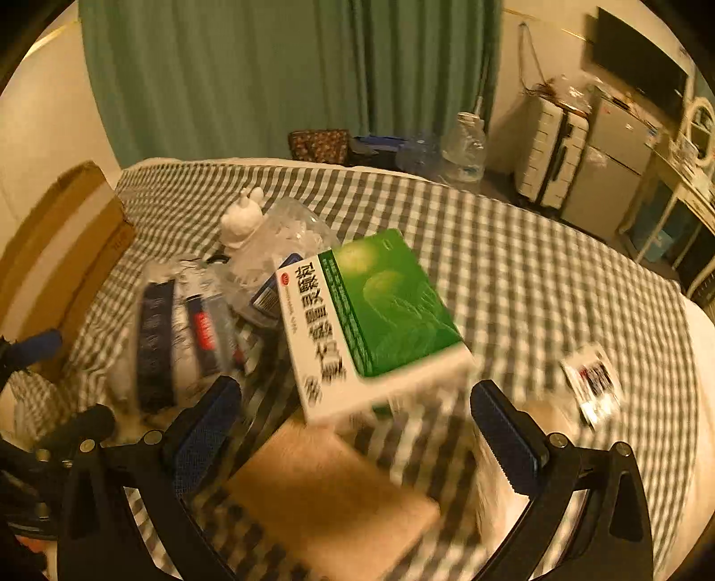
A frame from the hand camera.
What's the distance to the spot at pixel (272,471) from the camera position? Reply in plain English. Somewhere near 11.9 cm.
60 cm: is the spot at pixel (417,114) farther than that from the camera? Yes.
How far is the spot at pixel (502,103) from where the picture was taken? Reply in plain English. Roughly 110.8 cm from the viewpoint.
Along the optical axis, what's the offset from the spot at pixel (287,513) to the spot at pixel (279,211)? Reply in plain English. Around 9.4 cm deeper.
Which has the larger distance to the camera, the spot at pixel (296,503) or the spot at pixel (354,441)? Reply in plain English. The spot at pixel (354,441), it's more distant.
